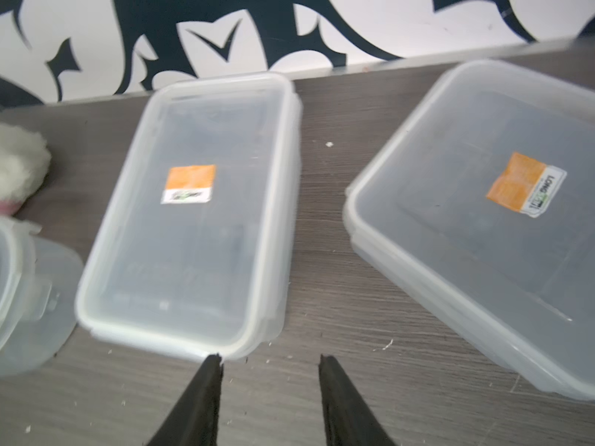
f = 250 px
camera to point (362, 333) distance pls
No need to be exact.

Roughly 23 centimetres.

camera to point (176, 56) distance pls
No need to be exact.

Roughly 39 centimetres.

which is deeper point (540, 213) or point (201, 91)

Point (201, 91) is more distant.

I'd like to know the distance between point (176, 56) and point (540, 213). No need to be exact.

About 48 centimetres, straight-line.

